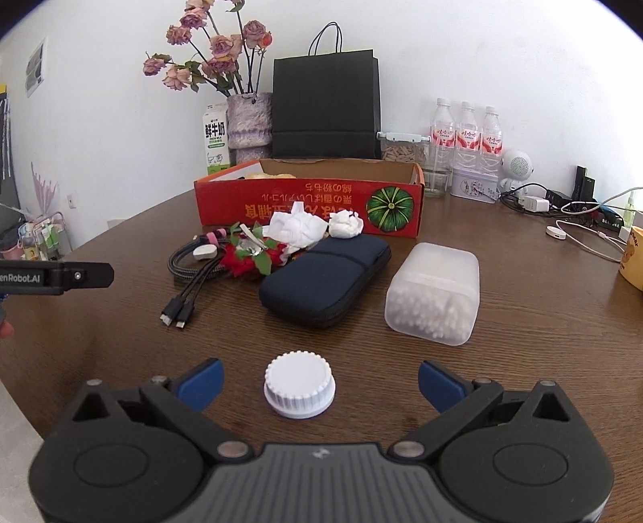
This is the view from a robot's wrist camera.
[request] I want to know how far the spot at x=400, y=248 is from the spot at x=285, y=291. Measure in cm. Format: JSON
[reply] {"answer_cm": 17.6}
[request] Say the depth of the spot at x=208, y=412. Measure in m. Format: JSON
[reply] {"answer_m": 0.157}
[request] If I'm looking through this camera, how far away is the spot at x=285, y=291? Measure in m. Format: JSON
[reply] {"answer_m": 0.223}
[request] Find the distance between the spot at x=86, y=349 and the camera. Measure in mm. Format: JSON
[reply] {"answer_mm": 196}
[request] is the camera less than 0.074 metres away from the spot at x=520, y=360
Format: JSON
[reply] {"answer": false}
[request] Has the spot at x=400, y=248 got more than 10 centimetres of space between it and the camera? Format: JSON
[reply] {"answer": true}
